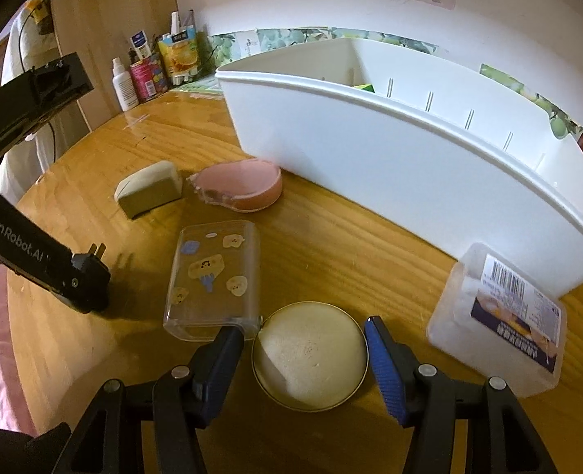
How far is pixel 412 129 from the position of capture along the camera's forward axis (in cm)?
10.4

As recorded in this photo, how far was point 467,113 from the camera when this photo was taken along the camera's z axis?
239mm

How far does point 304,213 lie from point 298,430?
0.137m

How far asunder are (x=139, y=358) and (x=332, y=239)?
145 millimetres

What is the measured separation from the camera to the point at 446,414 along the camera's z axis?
0.046 m

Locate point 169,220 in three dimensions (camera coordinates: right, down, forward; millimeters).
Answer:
(-98, -15, 186)

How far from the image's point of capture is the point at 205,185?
0.605 feet

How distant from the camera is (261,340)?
0.107 meters

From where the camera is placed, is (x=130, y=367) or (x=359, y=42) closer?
(x=130, y=367)

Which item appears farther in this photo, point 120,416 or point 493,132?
point 493,132

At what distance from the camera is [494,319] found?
0.086 m

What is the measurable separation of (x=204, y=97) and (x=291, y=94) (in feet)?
1.049

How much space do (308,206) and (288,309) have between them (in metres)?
0.087

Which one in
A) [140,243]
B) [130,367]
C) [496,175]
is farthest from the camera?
[140,243]

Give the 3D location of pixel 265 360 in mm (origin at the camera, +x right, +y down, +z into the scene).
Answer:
(-12, 54, 101)

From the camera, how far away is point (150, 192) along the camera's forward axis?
18.4 centimetres

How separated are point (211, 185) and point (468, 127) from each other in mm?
317

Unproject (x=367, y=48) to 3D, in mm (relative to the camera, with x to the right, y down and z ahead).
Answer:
(100, -266, 268)

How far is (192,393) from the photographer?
0.208 feet

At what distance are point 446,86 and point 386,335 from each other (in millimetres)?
319

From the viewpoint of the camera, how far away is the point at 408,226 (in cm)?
15.4

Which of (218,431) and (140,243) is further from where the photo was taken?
(140,243)

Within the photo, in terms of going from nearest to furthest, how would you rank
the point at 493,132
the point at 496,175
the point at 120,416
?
the point at 120,416, the point at 496,175, the point at 493,132
